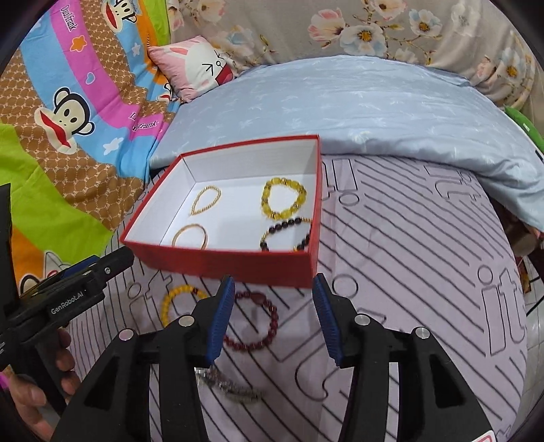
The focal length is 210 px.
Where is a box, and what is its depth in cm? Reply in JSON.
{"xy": [235, 224], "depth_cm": 27.2}
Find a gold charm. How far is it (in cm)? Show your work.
Position in the image: (208, 187)
Edge pixels: (190, 211), (218, 188)
Size in pixels = sqrt((218 - 190)^2 + (211 - 188)^2) = 36 px
Real size ≈ 5.8 cm
Distance = focal length * real size / size in pixels = 210 * 5.8 / 36 = 33.8 cm
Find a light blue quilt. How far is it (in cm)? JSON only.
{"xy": [363, 105], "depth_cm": 37.2}
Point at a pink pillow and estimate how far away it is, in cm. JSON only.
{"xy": [195, 68], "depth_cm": 66.1}
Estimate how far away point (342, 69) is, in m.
0.621
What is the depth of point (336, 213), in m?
0.247
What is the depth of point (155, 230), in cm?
27.4
